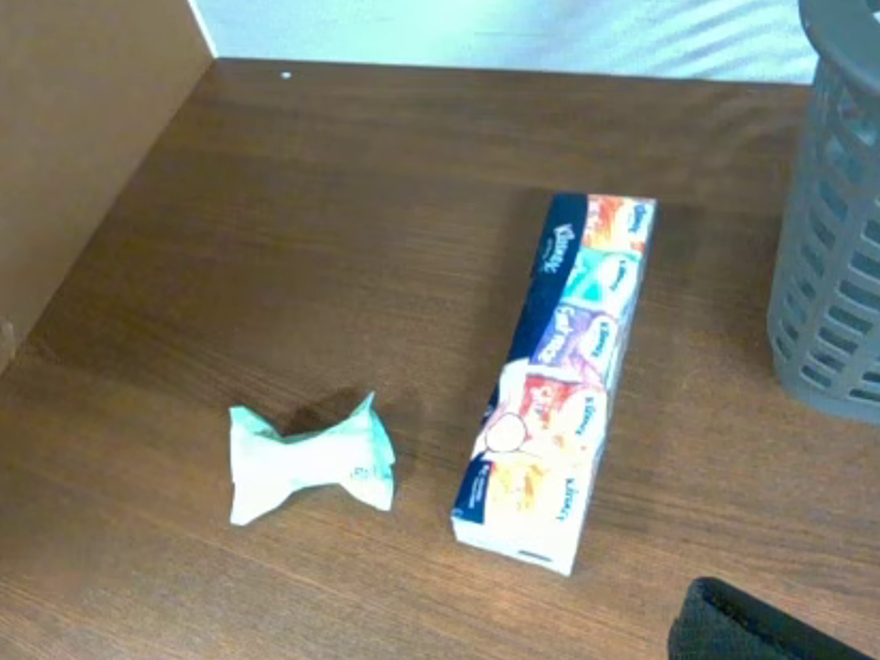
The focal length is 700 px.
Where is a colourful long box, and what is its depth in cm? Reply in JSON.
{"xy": [520, 509], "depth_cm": 40.6}
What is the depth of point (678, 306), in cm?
50.6
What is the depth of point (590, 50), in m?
0.64
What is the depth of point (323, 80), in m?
0.75
